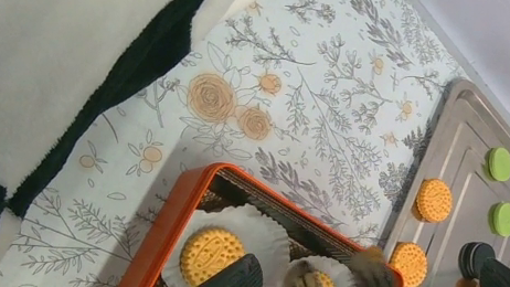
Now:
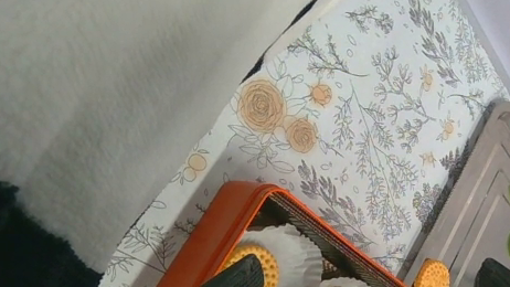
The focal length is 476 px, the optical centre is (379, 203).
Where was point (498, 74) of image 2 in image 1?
[451, 54]
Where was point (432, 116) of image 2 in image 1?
[387, 98]
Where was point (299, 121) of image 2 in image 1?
[251, 110]
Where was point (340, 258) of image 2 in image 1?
[307, 237]
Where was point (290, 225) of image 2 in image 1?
[250, 205]
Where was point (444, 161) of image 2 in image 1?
[407, 141]
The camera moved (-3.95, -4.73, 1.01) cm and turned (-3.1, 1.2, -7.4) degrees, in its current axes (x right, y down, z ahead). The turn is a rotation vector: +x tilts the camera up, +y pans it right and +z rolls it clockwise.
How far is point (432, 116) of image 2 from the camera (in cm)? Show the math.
In image 1: (387, 98)
Lens distortion: small
Corrected for the turn = (387, 98) rotated by (3.1, -1.2, 7.4) degrees = (392, 72)
Shift in y = 72 - 116 = -44 px
Pixels from centre = 72 - 203 = -131 px
Depth = (focal length * move down - pixels from centre * move ahead) / shift = (476 * (-4.73) - (-131) * 1.01) / (-44) = (-2251.48 - (-132.31)) / (-44) = -2119.17 / (-44) = 48.2 cm
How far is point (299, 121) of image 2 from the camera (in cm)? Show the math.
In image 1: (251, 110)
Lens distortion: small
Corrected for the turn = (251, 110) rotated by (3.1, -1.2, 7.4) degrees = (254, 66)
Shift in y = 66 - 121 = -55 px
Pixels from centre = 66 - 203 = -137 px
Depth = (focal length * move down - pixels from centre * move ahead) / shift = (476 * (-4.73) - (-137) * 1.01) / (-55) = (-2251.48 - (-138.37)) / (-55) = -2113.11 / (-55) = 38.4 cm
